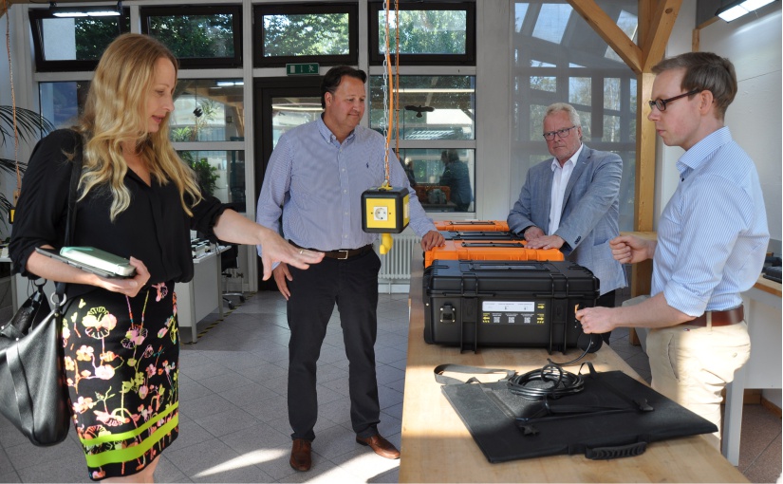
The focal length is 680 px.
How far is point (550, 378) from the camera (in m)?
1.677
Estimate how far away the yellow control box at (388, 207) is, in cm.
186.4
